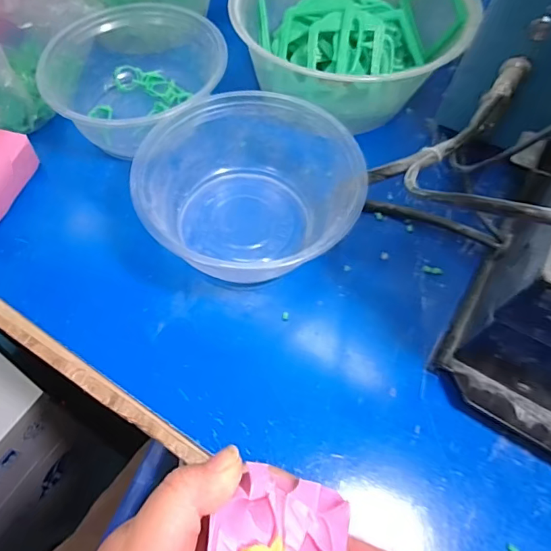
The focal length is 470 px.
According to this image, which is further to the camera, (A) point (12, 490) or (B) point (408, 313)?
(A) point (12, 490)

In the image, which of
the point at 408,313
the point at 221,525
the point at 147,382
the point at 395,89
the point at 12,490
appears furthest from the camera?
the point at 12,490

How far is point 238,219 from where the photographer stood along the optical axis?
324mm

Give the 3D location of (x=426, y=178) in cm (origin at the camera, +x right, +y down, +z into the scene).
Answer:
(10.6, -7.4, 37.0)

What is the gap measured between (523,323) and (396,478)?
0.340 feet

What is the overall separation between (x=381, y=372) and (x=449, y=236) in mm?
108

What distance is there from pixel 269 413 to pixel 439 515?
92mm

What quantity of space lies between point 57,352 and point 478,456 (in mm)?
241

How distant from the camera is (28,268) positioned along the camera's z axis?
0.971 feet

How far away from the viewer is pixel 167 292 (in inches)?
11.75

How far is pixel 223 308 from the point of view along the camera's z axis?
0.970ft

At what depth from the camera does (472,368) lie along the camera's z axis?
0.278m

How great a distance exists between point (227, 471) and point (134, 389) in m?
0.105

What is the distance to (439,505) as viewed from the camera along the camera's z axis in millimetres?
260

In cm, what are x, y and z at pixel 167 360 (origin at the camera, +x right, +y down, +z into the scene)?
(-6.7, 5.1, 27.8)

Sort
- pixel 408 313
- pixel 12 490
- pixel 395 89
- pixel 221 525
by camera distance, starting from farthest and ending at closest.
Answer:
1. pixel 12 490
2. pixel 395 89
3. pixel 408 313
4. pixel 221 525

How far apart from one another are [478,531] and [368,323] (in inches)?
4.43

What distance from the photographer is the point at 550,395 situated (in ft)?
0.863

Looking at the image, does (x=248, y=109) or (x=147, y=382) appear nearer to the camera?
(x=147, y=382)

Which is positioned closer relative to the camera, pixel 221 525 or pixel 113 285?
pixel 221 525

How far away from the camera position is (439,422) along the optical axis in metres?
0.279

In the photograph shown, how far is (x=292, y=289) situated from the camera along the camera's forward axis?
12.09 inches

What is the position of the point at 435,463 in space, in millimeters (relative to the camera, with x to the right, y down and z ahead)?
(78, 96, 269)
